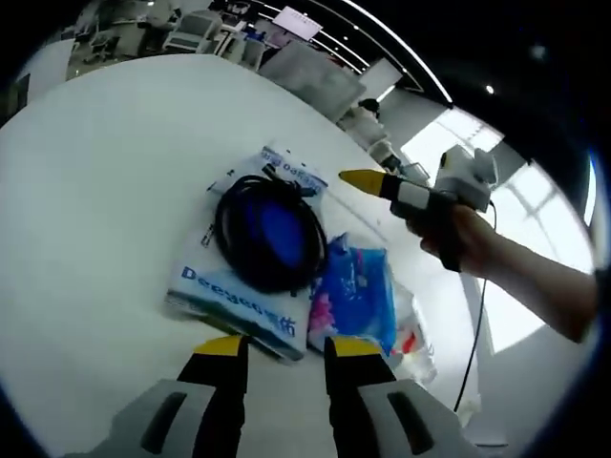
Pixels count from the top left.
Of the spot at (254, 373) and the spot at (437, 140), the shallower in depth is the spot at (254, 373).
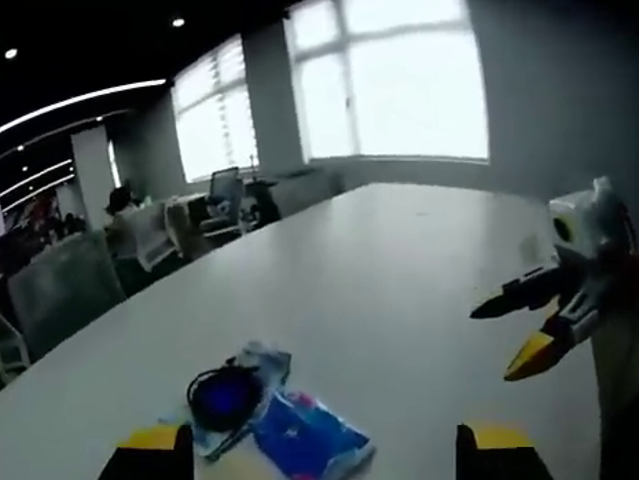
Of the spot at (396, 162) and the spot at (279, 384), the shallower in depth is the spot at (279, 384).
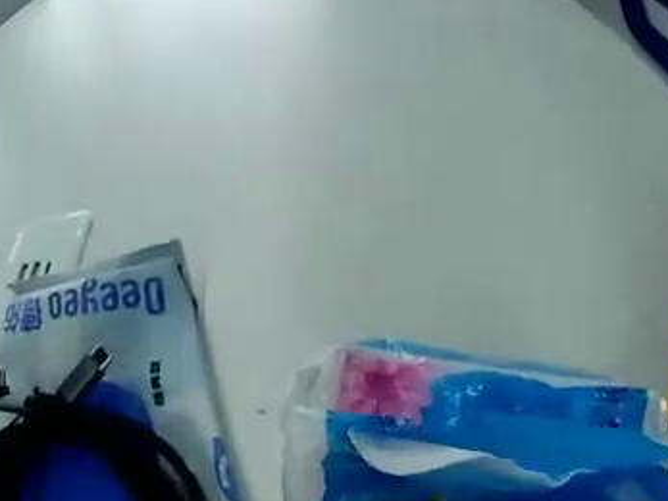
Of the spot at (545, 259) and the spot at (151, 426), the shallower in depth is the spot at (151, 426).
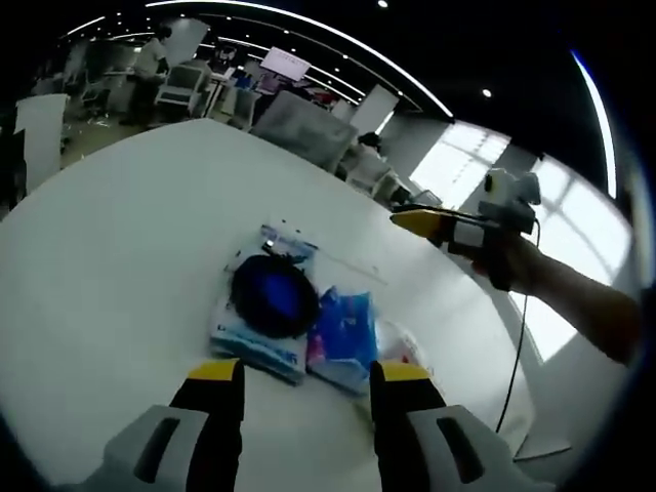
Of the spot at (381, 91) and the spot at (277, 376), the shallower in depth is the spot at (277, 376).
